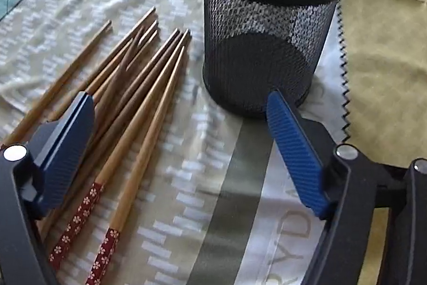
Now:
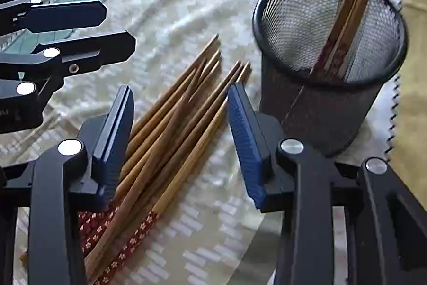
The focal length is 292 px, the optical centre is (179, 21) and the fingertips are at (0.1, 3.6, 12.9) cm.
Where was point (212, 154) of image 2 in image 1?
[156, 118]
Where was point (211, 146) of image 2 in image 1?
[154, 110]
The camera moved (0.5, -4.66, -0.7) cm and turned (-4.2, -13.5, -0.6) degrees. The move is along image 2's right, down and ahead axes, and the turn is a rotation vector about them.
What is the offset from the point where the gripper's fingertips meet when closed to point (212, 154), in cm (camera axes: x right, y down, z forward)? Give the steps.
Same point in image 1: (156, 118)
Lens distortion: too large to triangulate
Depth ≈ 19.9 cm
Right of the camera ≈ 2.4 cm
Down from the camera ≈ 9.8 cm
From the fingertips = (right, down, depth) - fingertips = (2.4, 9.8, 19.9) - (0.1, 3.6, 12.9) = (2.3, 6.2, 7.0) cm
If I closed now, would that point be between the fingertips? no
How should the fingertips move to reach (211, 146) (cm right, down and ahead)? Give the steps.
Same point in image 1: (154, 110)
Lens distortion: too large to triangulate
Depth ≈ 20.4 cm
Right of the camera ≈ 2.4 cm
Down from the camera ≈ 9.4 cm
From the fingertips = (right, down, depth) - fingertips = (2.4, 9.4, 20.4) - (0.1, 3.6, 12.9) = (2.3, 5.8, 7.5) cm
If I closed now, would that point be between the fingertips? no
